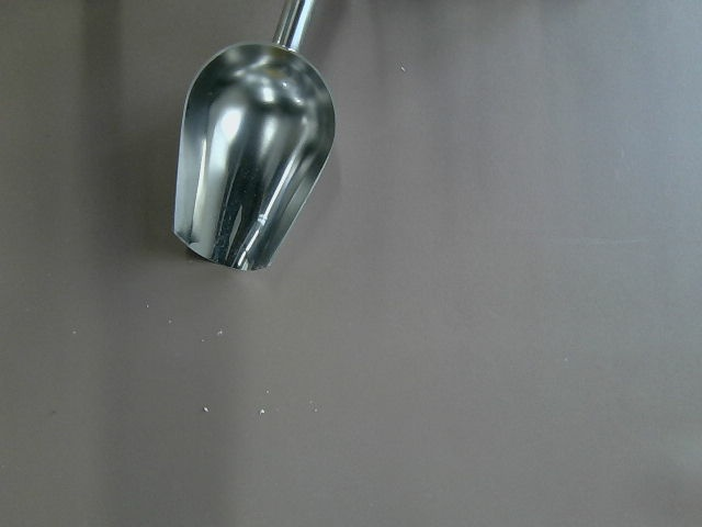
the metal scoop at (255, 154) z distance from camera = 0.330 m
the point at (171, 358) depth estimate = 0.357 m
the point at (664, 452) depth from viewpoint = 0.370 m
the point at (295, 413) camera distance = 0.361 m
